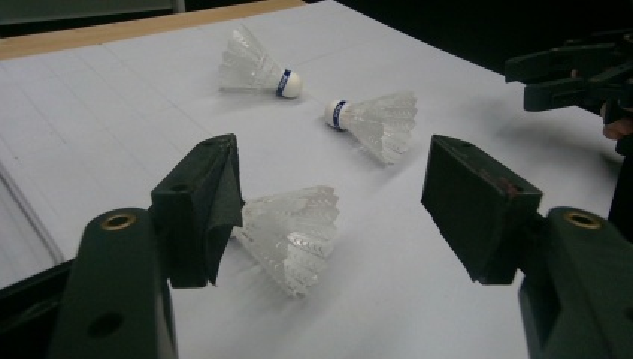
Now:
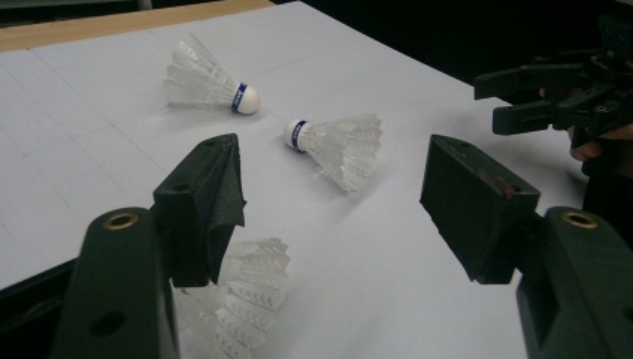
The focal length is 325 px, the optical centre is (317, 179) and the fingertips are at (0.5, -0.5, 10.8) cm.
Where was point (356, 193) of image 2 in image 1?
[393, 166]
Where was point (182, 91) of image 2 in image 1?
[234, 77]
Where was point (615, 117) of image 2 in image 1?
out of view
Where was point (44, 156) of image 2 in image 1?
[121, 129]
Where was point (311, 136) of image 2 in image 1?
[351, 114]
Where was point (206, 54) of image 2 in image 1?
[256, 42]
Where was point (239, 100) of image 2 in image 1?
[284, 85]
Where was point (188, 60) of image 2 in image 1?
[241, 47]
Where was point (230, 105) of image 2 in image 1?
[275, 90]
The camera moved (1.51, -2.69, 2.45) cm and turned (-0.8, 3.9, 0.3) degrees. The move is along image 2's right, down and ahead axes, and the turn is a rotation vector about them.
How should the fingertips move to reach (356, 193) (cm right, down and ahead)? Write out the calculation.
Same point in image 1: (393, 166)
Lens distortion: small
With the camera's turn undone = (393, 166) rotated by (0.8, -3.9, -0.3) degrees = (370, 161)
Parallax in y = 161 - 193 = -32 px
Pixels from centre = 161 - 179 = -18 px
Depth = (focal length × move down - pixels from centre × move ahead) / parallax = (325 × (-2.69) - (-18) × 2.45) / (-32) = (-874.25 - (-44.1)) / (-32) = -830.15 / (-32) = 25.9 cm
Right of the camera = (x - centre x) × depth / focal length = (356 - 317) × 25.9 / 325 = 3.1 cm
Down from the camera = (y - centre y) × depth / focal length = (193 - 179) × 25.9 / 325 = 1.1 cm
Offset = (right, down, depth) - fingertips = (3.1, 1.1, 25.9) - (0.5, -0.5, 10.8) = (2.6, 1.6, 15.1) cm
Between the fingers? no
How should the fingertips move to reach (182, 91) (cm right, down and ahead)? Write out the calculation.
Same point in image 1: (234, 77)
Lens distortion: small
With the camera's turn undone = (234, 77) rotated by (0.8, -3.9, -0.3) degrees = (209, 70)
Parallax in x = 209 - 182 = 27 px
Pixels from centre = 209 - 317 = -108 px
Depth = (focal length × move right - pixels from centre × move ahead) / parallax = (325 × 1.51 - (-108) × 2.45) / 27 = (490.75 - (-264.6)) / 27 = 755.35 / 27 = 28.0 cm
Right of the camera = (x - centre x) × depth / focal length = (182 - 317) × 28.0 / 325 = -11.6 cm
Down from the camera = (y - centre y) × depth / focal length = (91 - 179) × 28.0 / 325 = -7.6 cm
Offset = (right, down, depth) - fingertips = (-11.6, -7.6, 28.0) - (0.5, -0.5, 10.8) = (-12.1, -7.1, 17.2) cm
Between the fingers? no
